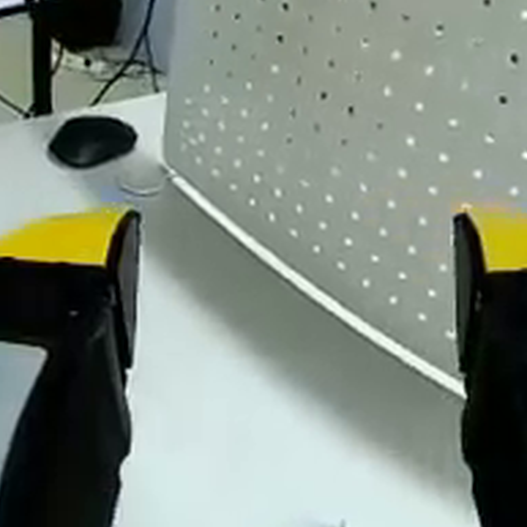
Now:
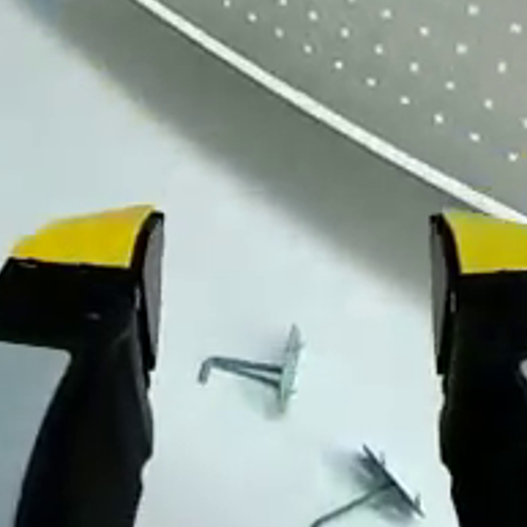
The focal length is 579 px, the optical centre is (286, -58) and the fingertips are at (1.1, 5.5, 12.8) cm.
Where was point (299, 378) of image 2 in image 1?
out of view
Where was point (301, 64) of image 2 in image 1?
[344, 273]
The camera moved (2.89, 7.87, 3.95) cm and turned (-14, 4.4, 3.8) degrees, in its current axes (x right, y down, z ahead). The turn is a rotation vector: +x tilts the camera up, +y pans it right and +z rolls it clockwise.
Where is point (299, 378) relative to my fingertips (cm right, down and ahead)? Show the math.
In image 1: out of view, so can't triangulate
Depth by eye ~ 21.1 cm
Right of the camera ~ 0.6 cm
Down from the camera ~ 20.1 cm
From the fingertips = (right, down, depth) - fingertips = (0.6, 20.1, 21.1) - (1.1, 5.5, 12.8) = (-0.5, 14.6, 8.3) cm
Would the fingertips close on that exact spot? no
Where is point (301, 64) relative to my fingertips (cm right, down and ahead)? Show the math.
In image 1: (344, 273)
Lens distortion: too large to triangulate
Depth by eye ~ 39.2 cm
Right of the camera = (x - centre x) * depth / focal length = (301 - 286) * 39.2 / 579 = 1.0 cm
Down from the camera = (y - centre y) * depth / focal length = (64 - (-58)) * 39.2 / 579 = 8.3 cm
From the fingertips = (right, down, depth) - fingertips = (1.0, 8.3, 39.2) - (1.1, 5.5, 12.8) = (-0.1, 2.8, 26.4) cm
Would the fingertips close on that exact spot? no
